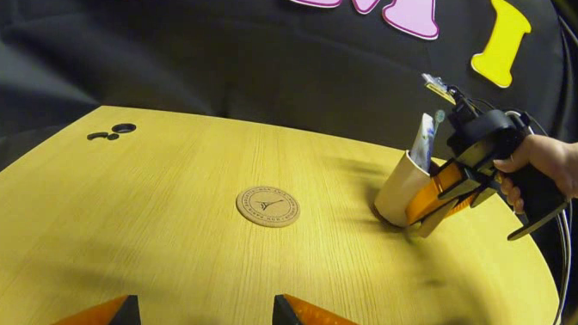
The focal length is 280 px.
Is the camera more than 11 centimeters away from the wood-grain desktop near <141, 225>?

Yes

